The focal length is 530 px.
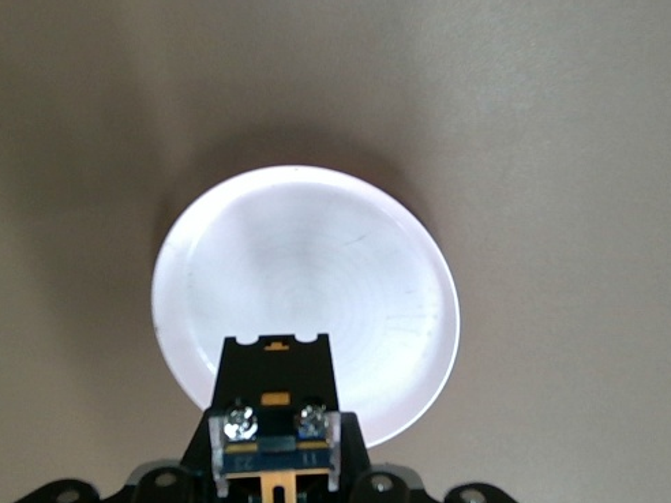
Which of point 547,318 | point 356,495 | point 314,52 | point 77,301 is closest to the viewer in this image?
point 356,495

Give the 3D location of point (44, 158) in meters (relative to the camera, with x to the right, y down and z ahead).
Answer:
(-0.183, -0.058, 0.325)

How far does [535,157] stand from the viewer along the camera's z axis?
0.284 m

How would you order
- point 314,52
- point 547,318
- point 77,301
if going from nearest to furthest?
point 314,52 → point 547,318 → point 77,301

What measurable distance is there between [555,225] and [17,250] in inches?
13.34

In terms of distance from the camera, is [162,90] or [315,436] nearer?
[315,436]

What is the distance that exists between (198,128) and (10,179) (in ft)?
0.441

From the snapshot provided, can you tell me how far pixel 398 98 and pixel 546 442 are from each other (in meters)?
0.228

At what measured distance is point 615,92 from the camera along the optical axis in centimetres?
27.0

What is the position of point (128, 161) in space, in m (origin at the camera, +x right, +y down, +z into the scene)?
(-0.126, -0.055, 0.317)

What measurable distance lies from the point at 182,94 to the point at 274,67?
5.7 cm

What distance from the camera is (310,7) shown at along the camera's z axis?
279 mm

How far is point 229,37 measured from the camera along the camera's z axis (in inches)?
11.36

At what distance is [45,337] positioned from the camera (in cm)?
36.2

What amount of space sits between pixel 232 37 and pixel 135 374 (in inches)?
9.04

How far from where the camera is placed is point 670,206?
0.281 metres

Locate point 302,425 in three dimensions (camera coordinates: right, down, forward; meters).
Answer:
(-0.008, 0.041, 0.124)

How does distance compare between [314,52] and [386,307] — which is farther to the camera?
[386,307]

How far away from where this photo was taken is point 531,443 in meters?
0.332

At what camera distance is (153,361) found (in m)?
0.354

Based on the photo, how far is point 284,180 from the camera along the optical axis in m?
0.296

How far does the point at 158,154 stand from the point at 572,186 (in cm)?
23.6

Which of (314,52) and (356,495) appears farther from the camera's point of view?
(314,52)
